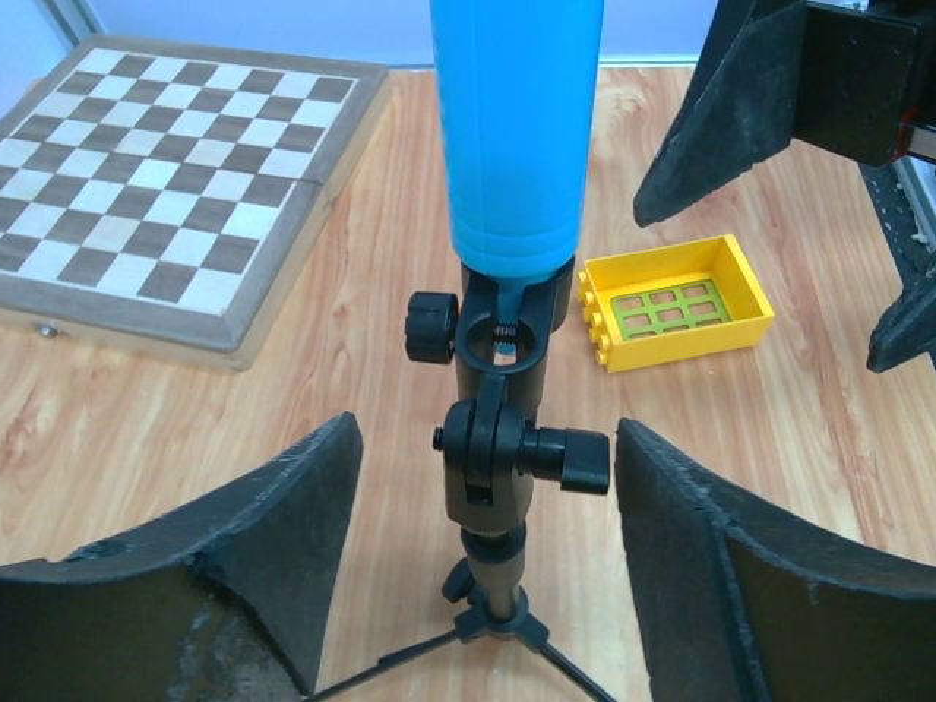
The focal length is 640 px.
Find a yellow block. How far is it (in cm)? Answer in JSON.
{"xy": [674, 300], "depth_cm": 40.9}
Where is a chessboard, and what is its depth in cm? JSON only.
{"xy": [116, 230], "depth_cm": 43.6}
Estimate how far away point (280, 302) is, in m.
0.420
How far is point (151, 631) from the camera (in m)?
0.057
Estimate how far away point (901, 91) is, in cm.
20.4
